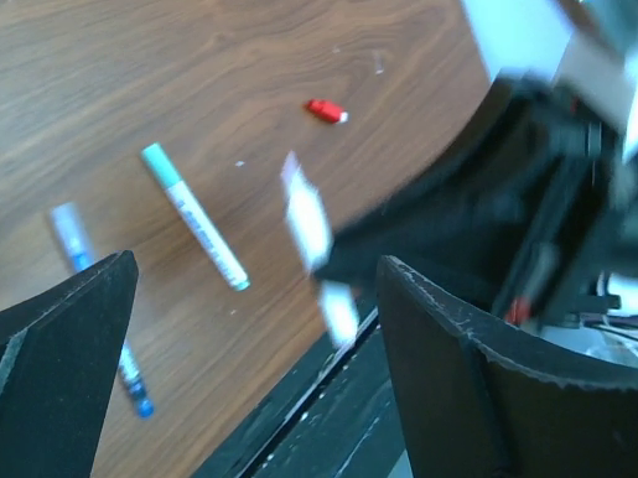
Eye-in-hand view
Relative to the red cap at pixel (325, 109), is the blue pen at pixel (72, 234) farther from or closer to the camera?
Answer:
closer
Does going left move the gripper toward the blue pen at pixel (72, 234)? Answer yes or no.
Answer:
Yes
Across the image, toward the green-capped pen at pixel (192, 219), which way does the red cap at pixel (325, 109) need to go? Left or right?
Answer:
left
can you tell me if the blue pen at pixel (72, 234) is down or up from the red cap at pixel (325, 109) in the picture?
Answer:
down
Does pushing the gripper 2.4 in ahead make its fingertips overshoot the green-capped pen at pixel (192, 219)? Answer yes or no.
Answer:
No
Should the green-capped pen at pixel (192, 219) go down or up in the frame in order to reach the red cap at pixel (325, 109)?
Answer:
up
